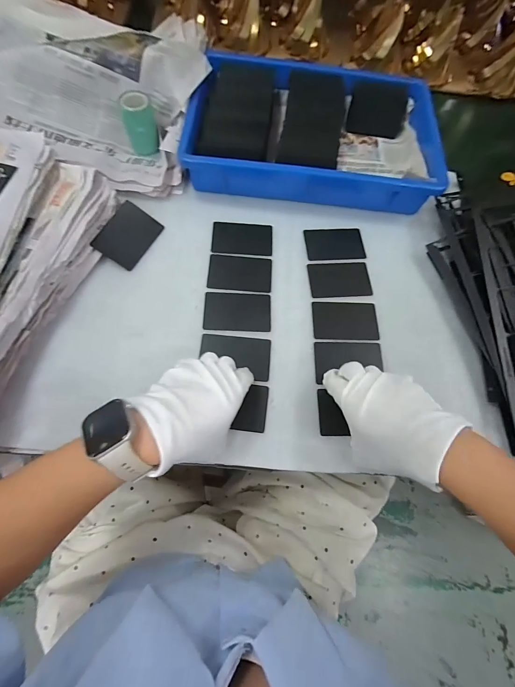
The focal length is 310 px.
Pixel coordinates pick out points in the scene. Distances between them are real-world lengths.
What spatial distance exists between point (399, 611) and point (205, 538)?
89.4cm

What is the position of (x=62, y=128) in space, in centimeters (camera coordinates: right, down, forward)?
(-28.1, -31.1, 44.7)

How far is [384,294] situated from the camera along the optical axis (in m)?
0.41

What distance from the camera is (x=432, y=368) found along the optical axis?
0.38m

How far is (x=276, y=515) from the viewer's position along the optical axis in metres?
0.40

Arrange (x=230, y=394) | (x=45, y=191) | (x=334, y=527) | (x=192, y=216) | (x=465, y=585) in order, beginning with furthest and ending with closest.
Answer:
1. (x=465, y=585)
2. (x=192, y=216)
3. (x=334, y=527)
4. (x=45, y=191)
5. (x=230, y=394)

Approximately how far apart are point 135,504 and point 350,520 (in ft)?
0.92

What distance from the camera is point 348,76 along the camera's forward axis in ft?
1.62

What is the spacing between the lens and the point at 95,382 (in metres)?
0.38

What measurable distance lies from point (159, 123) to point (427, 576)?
4.370ft

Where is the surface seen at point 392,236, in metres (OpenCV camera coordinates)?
(0.196, -0.155, 0.448)

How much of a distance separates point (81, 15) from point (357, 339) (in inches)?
26.13

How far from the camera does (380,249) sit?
441mm

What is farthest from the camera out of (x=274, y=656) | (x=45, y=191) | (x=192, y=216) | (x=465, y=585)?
(x=465, y=585)

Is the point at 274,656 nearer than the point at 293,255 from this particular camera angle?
Yes

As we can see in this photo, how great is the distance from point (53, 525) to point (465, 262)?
0.51 m

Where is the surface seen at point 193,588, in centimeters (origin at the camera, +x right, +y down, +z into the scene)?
(-5.4, 20.7, 26.2)

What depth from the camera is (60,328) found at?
14.26 inches

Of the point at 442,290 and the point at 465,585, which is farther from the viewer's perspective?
the point at 465,585

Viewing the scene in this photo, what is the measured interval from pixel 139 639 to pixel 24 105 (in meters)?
0.62

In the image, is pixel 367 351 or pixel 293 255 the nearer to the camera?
pixel 367 351

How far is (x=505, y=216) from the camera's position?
394 millimetres

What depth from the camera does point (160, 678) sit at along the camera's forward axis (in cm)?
18.0
